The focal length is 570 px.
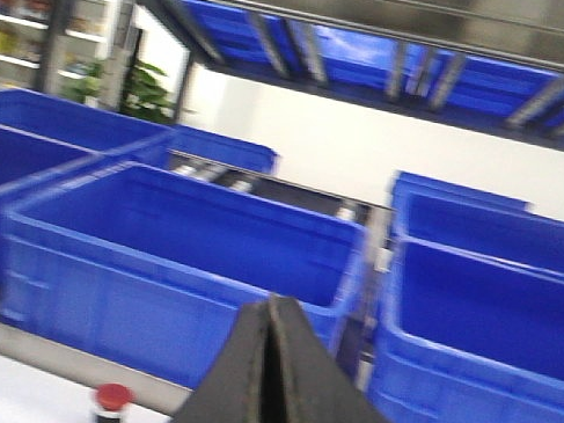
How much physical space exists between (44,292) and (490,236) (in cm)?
85.0

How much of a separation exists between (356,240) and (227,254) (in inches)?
8.71

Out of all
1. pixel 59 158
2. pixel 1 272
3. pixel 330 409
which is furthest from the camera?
pixel 59 158

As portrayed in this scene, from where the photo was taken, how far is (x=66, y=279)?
677 mm

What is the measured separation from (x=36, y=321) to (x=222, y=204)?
343 mm

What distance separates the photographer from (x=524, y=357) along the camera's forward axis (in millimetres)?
885

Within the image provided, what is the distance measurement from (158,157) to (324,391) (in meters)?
1.153

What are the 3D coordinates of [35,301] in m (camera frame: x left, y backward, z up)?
(0.302, -0.696, -0.110)

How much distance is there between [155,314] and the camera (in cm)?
66.3

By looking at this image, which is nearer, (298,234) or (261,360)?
(261,360)

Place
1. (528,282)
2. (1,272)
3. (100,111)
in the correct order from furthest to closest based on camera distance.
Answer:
(100,111)
(528,282)
(1,272)

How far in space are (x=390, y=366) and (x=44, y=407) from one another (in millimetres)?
377

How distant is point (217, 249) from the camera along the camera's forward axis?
0.953 meters

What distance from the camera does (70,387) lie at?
67.5 centimetres

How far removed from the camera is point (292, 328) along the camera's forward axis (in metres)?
0.099

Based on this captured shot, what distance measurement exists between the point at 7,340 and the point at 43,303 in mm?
68

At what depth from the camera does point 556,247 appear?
3.770ft

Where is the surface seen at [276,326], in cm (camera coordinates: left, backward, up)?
(0.1, -10.0, -2.0)

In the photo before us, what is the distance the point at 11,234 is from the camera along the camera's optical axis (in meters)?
0.673

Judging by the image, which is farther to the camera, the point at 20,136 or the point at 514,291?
the point at 20,136

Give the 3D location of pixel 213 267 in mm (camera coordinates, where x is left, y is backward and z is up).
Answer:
(115, -960, -93)

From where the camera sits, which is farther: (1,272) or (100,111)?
(100,111)

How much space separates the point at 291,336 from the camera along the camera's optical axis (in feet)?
0.316
